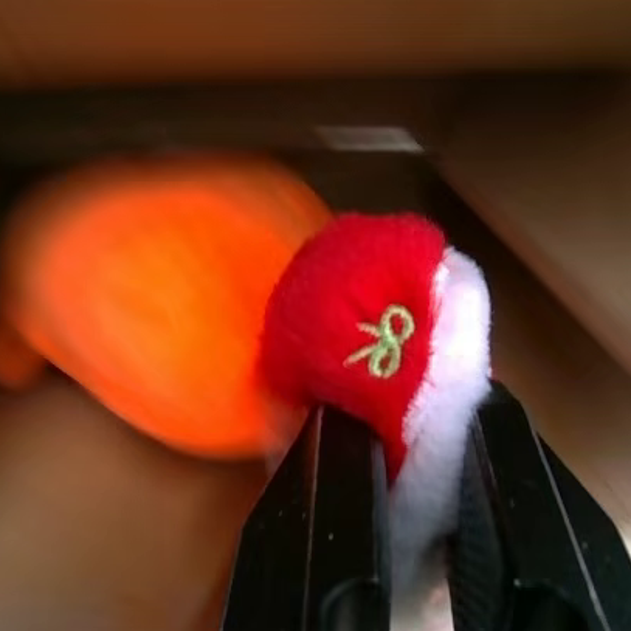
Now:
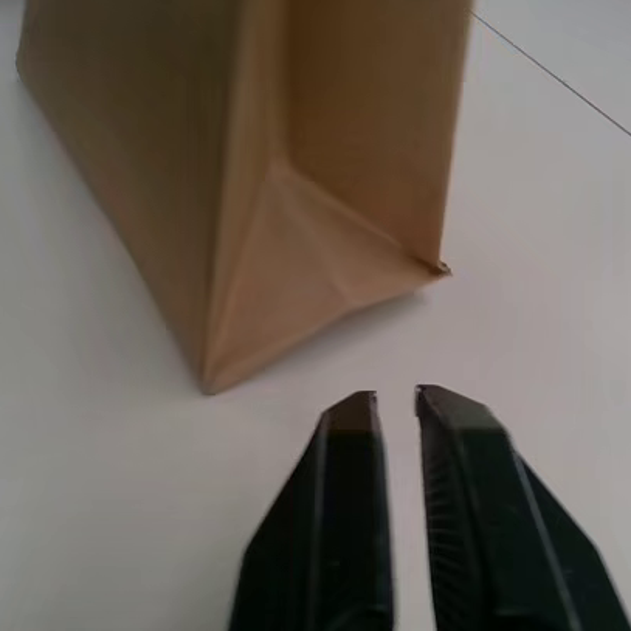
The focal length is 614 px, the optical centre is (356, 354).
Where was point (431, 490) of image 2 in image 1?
on the gripper
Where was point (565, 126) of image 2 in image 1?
out of view
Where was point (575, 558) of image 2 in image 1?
on the gripper
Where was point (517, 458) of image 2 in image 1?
on the gripper
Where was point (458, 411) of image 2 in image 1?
on the gripper
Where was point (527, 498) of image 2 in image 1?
on the gripper
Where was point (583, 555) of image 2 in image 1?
on the gripper
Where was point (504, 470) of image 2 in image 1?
on the gripper
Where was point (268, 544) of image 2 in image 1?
on the gripper
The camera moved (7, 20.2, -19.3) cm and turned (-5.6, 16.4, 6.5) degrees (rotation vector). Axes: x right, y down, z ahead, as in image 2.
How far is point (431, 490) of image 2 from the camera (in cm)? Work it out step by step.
In image 1: it moves with the camera, so can't triangulate
Depth ≈ 7.9 cm
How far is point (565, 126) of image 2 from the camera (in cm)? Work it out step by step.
In image 1: out of view, so can't triangulate
Depth ≈ 32.5 cm
